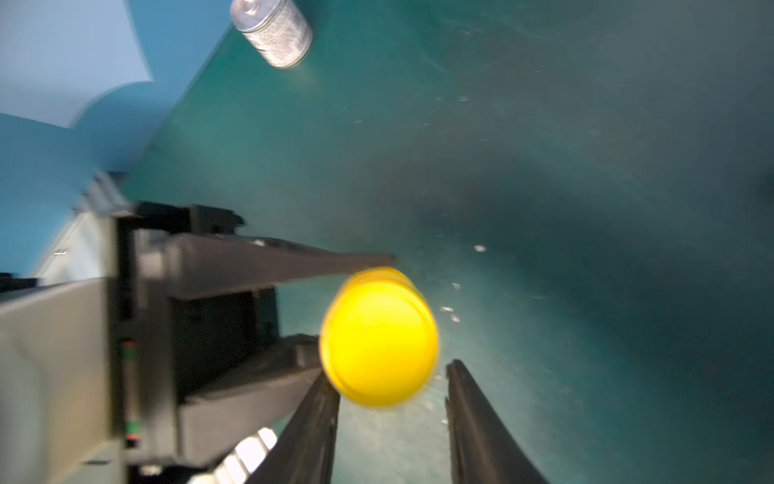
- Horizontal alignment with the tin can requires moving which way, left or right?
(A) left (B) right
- (A) left
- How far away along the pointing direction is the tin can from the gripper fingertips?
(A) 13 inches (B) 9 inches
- (A) 13 inches
